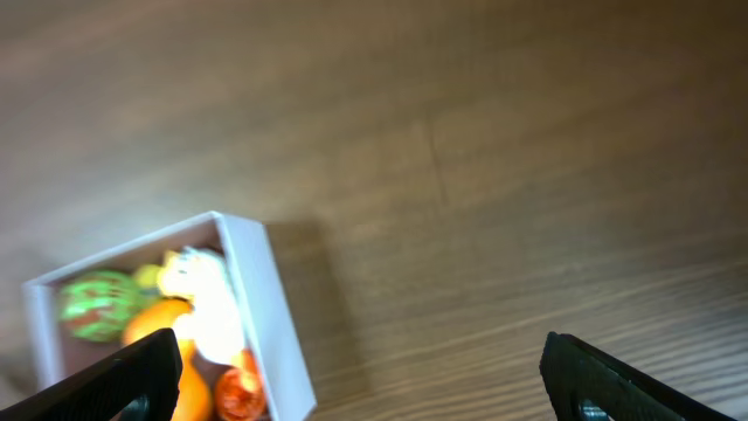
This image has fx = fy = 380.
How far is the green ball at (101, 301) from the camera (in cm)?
34.2
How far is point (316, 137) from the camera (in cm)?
41.5
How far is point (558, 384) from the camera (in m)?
0.09
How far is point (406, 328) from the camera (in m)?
0.37
